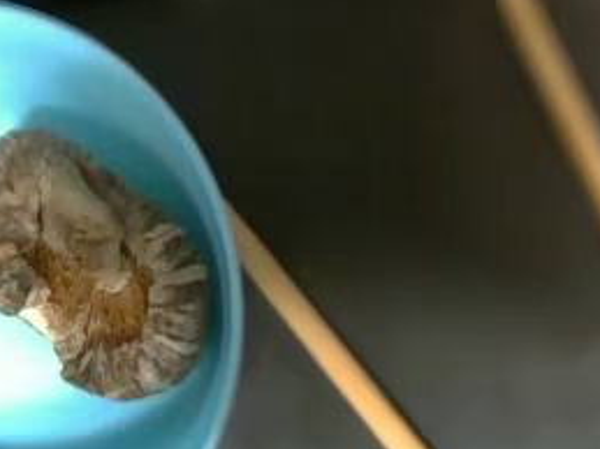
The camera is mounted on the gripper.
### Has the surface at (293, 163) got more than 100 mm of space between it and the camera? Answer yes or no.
Yes

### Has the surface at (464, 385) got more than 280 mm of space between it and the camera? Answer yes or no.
No

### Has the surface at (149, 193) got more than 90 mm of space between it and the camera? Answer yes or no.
Yes

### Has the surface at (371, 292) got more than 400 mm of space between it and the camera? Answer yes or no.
No

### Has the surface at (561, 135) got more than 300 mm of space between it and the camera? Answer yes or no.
No

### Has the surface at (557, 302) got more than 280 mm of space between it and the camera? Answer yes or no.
No

